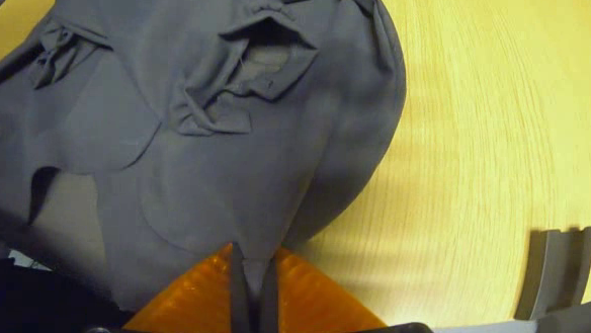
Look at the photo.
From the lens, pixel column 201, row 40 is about 235 mm away.
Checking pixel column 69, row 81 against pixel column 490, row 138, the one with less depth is pixel column 490, row 138.
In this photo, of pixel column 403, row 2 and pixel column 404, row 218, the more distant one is pixel column 403, row 2.
